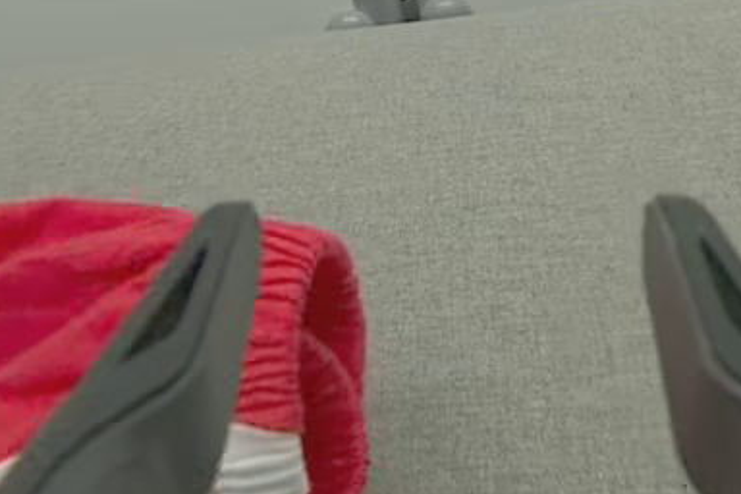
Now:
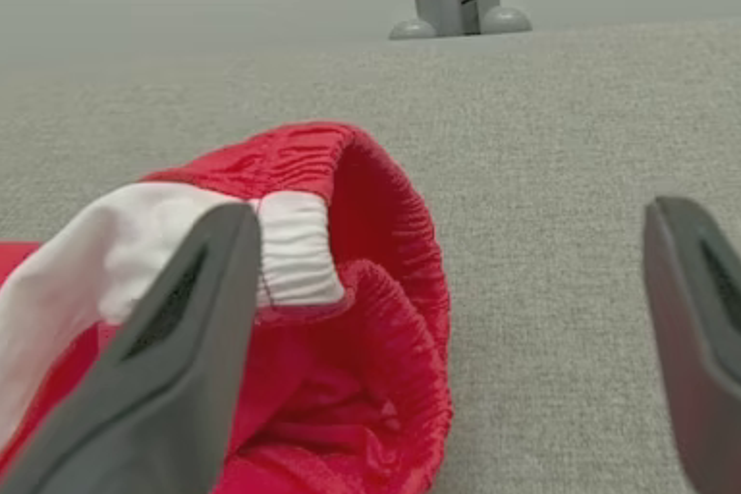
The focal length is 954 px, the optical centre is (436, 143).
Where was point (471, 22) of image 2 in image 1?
[411, 12]
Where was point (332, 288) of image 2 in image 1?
hidden
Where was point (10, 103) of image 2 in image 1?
out of view
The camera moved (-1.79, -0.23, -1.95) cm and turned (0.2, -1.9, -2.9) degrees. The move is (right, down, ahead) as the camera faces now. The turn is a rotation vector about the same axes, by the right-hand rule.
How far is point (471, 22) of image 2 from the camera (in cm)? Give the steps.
Same point in image 1: (411, 12)
Lens distortion: small
With the camera's turn undone = (411, 12) rotated by (-0.2, 1.9, 2.9) degrees = (449, 15)
Parallax in x = 449 - 471 = -22 px
Pixels from centre = 449 - 436 = 13 px
Depth = (focal length * move right - pixels from centre * move ahead) / parallax = (954 * (-1.79) - 13 * (-1.95)) / (-22) = (-1707.66 - (-25.35)) / (-22) = -1682.31 / (-22) = 76.5 cm
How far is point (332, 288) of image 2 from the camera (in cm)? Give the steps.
Same point in image 1: hidden, so can't triangulate
Depth: about 18.7 cm
